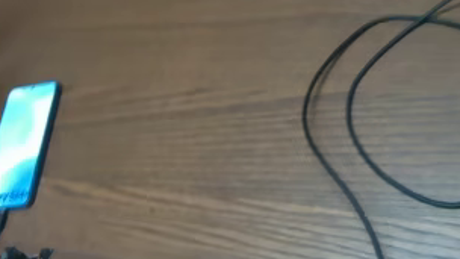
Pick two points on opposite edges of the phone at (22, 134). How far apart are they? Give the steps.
True span ≈ 15.8 cm
Edges: (2, 210), (37, 83)
Span in the image = √((37 − 2)² + (210 − 83)²) = 132 px
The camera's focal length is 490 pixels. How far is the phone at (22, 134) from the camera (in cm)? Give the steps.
Distance = focal length × true span / span in the image = 490 × 15.8 / 132 = 58.7 cm
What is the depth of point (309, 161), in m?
0.47
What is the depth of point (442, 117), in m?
0.46
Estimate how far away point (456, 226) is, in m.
0.41
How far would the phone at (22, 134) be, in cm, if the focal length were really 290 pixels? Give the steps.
Distance = focal length × true span / span in the image = 290 × 15.8 / 132 = 34.7 cm
